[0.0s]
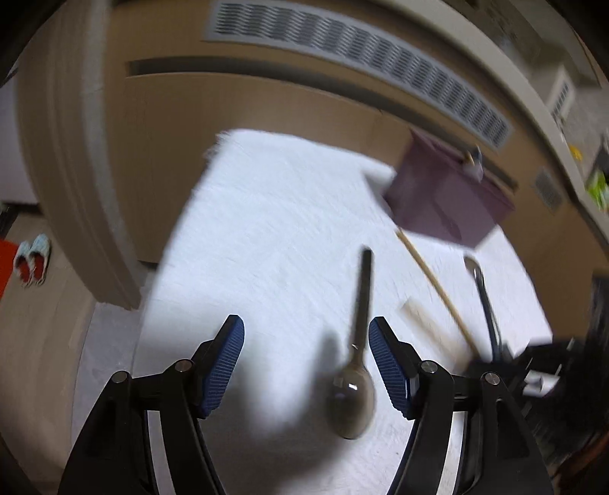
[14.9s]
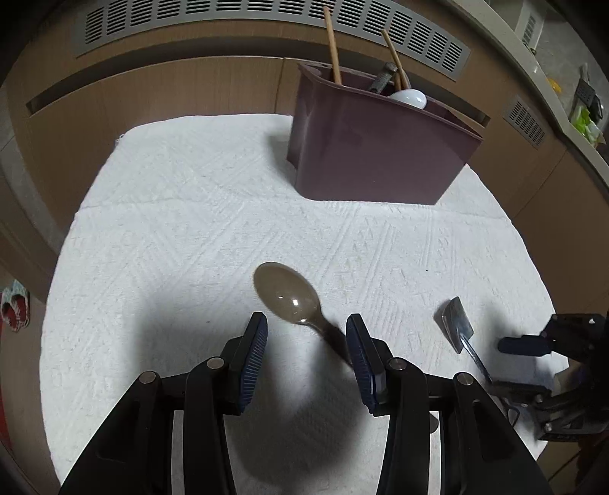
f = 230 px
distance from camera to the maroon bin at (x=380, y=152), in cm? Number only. 17.0
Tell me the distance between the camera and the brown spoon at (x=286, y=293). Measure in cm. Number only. 14.3
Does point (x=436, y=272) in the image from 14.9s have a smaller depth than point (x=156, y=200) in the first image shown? Yes
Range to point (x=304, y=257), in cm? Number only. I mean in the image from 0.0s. 19.2
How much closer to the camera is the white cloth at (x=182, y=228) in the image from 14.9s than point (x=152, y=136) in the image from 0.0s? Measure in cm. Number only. 15.5
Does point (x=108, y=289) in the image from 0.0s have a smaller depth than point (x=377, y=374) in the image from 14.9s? No
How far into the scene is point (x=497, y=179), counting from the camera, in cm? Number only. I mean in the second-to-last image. 39.7
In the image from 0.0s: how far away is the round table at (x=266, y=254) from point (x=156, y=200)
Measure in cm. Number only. 40.0
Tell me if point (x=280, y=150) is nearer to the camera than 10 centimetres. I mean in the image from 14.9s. No
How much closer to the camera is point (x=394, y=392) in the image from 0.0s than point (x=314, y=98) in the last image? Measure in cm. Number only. 6.0
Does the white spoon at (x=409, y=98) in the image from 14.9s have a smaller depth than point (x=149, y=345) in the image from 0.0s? No
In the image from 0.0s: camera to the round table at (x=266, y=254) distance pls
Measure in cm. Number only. 18.3
